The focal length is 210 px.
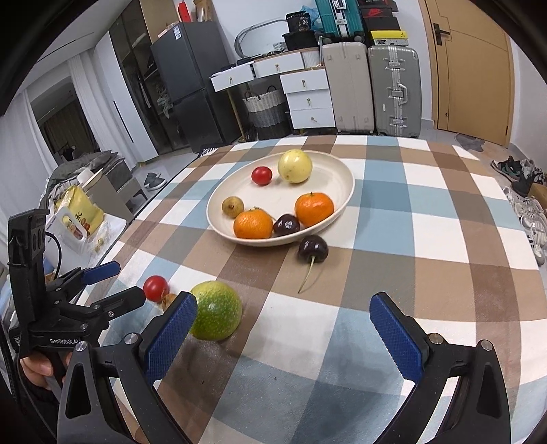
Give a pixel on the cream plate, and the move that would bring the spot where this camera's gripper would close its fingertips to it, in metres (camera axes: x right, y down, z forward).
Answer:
[337,171], offset (0.086, -0.142, 0.192)

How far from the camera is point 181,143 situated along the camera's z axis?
2.50 m

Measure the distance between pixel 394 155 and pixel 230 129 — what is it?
7.154 feet

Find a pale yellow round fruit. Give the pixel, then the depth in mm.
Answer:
(295, 166), 311 mm

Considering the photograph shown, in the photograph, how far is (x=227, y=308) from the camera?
167mm

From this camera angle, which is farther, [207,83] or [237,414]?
[207,83]

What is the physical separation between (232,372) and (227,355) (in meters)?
0.02

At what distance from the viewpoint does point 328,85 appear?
4.527 ft

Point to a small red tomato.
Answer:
(262, 175)

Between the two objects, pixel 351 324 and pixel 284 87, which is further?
pixel 284 87

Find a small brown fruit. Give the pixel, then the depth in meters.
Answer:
[232, 207], 0.294 meters

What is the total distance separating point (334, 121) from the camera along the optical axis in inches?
64.23

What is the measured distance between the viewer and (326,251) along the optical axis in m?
0.22

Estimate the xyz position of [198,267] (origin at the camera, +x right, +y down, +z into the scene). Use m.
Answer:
(-0.115, 0.042, 0.265)

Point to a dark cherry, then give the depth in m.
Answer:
(312, 248), 0.216 m

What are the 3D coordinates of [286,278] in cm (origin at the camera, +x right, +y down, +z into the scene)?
(0.3, 4.5, 22.4)

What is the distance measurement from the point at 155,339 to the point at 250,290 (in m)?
0.16

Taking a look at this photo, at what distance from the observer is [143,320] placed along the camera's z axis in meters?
0.22

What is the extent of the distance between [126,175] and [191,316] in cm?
214.5

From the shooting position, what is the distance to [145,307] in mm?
231

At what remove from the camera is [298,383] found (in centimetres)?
14.5

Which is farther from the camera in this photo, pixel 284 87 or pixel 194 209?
pixel 284 87
